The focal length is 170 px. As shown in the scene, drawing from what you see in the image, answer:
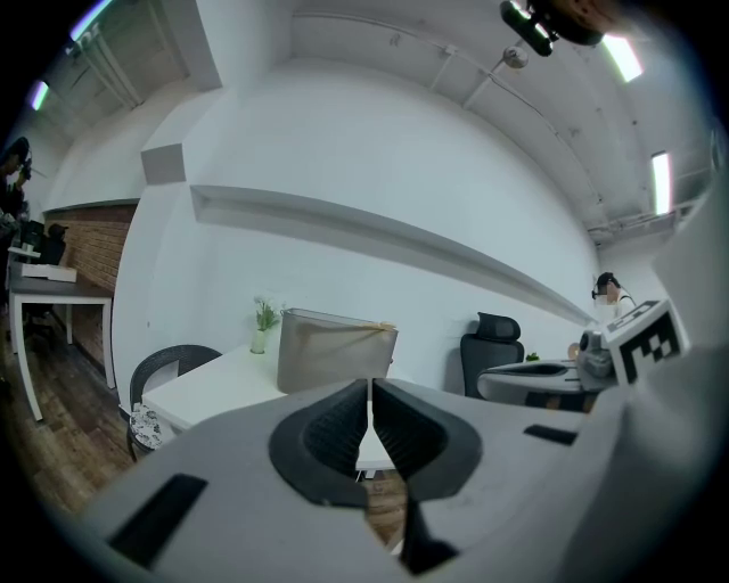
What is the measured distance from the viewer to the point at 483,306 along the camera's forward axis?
1.033m

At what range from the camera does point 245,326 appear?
76.6cm

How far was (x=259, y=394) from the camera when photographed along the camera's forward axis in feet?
1.262

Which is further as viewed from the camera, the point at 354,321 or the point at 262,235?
the point at 262,235

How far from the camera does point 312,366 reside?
43.8 cm

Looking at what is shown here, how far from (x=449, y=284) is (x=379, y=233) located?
51.6 cm

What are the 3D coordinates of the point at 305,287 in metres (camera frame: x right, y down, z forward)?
(-0.301, -0.014, 0.835)

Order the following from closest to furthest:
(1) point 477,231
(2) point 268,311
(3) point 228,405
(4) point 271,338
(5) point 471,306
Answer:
(3) point 228,405
(2) point 268,311
(4) point 271,338
(1) point 477,231
(5) point 471,306

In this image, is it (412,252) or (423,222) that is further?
(412,252)

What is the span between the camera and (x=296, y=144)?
0.705 metres

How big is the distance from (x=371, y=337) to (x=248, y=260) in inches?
29.63

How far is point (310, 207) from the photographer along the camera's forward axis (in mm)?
792

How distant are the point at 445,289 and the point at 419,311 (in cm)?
22.0

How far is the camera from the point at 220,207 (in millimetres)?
759

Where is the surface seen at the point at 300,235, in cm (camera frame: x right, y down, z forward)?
(-34.2, -28.8, 83.9)

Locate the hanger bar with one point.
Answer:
(376, 327)

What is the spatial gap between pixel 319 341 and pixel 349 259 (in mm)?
532

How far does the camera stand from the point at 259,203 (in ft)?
2.595
